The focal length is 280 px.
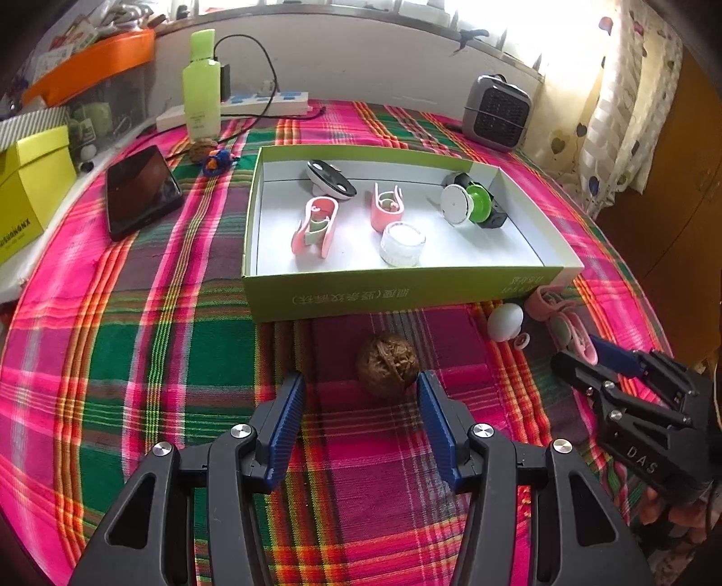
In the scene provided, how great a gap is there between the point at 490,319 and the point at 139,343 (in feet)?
0.676

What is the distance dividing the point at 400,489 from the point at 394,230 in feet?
0.479

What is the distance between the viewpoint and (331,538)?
0.087m

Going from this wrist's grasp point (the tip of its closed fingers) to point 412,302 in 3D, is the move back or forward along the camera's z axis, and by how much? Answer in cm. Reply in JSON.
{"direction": "forward", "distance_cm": 2.3}

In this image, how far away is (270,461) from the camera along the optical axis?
69 mm

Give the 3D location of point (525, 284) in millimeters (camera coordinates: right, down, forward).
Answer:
(112, -15, 165)

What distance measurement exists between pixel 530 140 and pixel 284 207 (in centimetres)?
76.0

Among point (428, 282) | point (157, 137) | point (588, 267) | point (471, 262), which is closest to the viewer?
point (428, 282)

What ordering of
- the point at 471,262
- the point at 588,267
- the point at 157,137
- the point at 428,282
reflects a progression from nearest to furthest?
1. the point at 428,282
2. the point at 471,262
3. the point at 588,267
4. the point at 157,137

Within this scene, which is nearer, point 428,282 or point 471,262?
point 428,282

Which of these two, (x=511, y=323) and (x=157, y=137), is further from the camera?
(x=157, y=137)

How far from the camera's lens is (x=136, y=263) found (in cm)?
14.9

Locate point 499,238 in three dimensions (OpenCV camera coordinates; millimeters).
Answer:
(123, -61, 221)

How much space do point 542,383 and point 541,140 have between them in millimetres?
740

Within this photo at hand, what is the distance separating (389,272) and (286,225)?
0.318 ft

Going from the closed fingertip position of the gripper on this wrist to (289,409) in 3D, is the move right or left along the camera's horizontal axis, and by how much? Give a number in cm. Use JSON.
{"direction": "left", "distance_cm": 2.6}

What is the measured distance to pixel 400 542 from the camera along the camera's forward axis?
0.088 metres

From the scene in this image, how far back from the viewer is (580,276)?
8.78 inches

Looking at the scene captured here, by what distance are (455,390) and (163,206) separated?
0.249 m

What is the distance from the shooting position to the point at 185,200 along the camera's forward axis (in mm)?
191

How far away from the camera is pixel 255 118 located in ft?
1.051

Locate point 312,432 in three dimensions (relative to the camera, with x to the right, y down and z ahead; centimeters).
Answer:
(-2.1, 5.7, 11.4)

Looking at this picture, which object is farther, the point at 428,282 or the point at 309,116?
the point at 309,116

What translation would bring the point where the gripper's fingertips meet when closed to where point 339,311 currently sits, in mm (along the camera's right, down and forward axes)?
(-11, -32, 15)

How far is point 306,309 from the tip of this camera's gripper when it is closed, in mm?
43

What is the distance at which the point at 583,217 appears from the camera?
1.077ft

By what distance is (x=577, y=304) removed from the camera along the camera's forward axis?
0.195 metres
